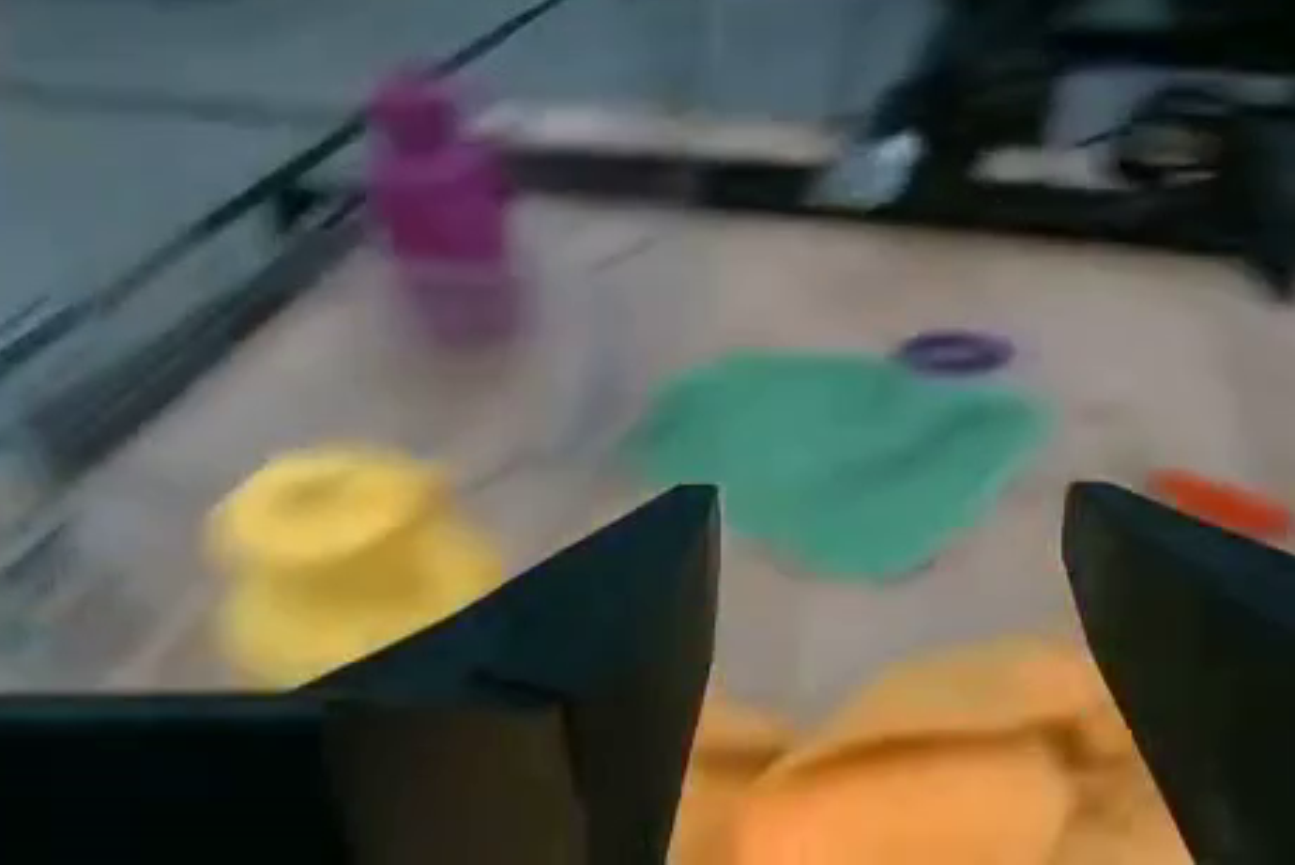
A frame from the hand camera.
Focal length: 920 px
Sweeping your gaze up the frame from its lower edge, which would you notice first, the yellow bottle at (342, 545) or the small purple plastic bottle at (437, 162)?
the yellow bottle
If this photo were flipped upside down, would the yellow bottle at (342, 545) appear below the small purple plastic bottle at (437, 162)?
no
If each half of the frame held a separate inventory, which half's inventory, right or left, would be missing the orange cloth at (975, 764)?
left
